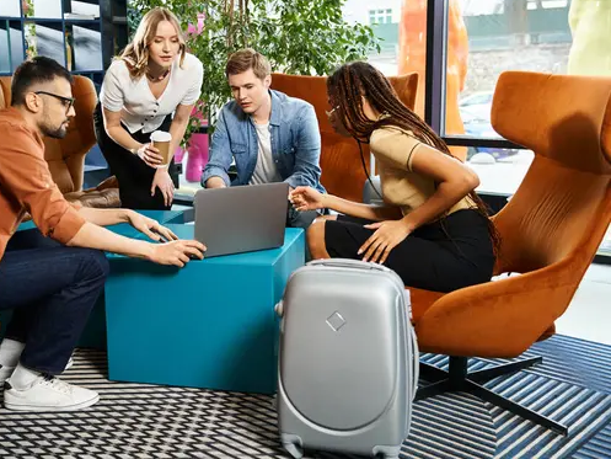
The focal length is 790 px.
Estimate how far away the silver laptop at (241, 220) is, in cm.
242.0
